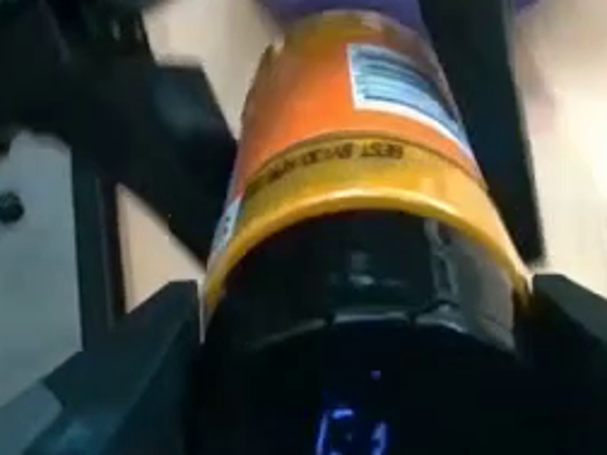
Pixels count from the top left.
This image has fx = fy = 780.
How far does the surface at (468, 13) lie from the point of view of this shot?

Estimated at 13.5 cm.

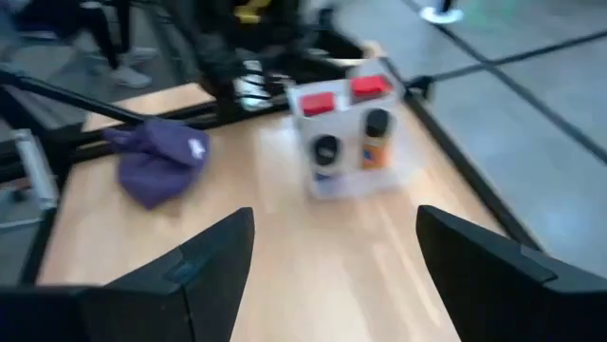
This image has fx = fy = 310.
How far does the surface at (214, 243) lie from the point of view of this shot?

Estimated at 7.7 cm.

